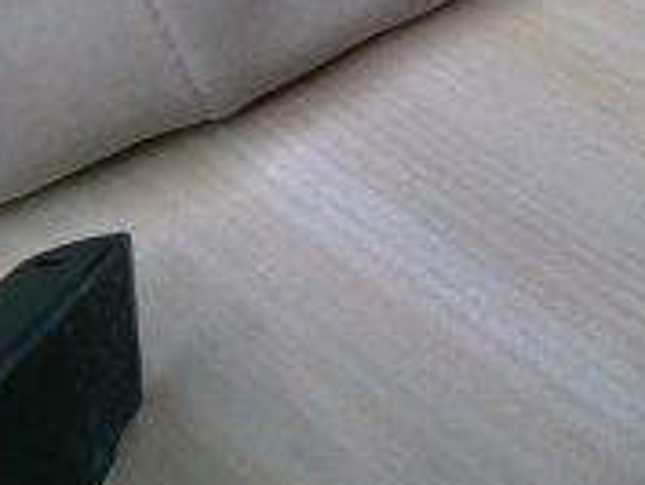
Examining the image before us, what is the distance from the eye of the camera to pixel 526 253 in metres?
0.110

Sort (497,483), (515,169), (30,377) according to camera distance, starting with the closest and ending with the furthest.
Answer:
(30,377)
(497,483)
(515,169)

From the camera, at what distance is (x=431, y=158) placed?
4.64 inches

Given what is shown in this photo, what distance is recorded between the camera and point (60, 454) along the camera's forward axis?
75mm

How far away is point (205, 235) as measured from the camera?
0.114 metres

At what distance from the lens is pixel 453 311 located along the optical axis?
0.106 m

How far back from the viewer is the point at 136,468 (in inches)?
3.96

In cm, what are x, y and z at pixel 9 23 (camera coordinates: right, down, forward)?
(-4.7, -3.3, 12.1)

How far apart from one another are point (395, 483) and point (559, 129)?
5.9 cm

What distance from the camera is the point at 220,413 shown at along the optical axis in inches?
4.01

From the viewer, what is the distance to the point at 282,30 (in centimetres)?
12.4

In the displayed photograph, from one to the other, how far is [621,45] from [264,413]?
81mm

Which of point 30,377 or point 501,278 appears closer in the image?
point 30,377

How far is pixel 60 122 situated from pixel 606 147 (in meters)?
0.081

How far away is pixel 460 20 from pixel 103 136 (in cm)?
6.0

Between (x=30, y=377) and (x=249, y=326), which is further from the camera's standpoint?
(x=249, y=326)

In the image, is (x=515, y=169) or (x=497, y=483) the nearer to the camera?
(x=497, y=483)

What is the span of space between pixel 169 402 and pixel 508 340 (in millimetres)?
45

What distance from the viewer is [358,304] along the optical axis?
107 mm

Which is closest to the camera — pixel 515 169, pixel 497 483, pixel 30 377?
pixel 30 377

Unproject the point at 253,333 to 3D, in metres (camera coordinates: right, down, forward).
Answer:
(-0.009, 0.012, 0.106)

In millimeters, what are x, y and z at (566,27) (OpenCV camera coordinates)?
(41, -36, 128)
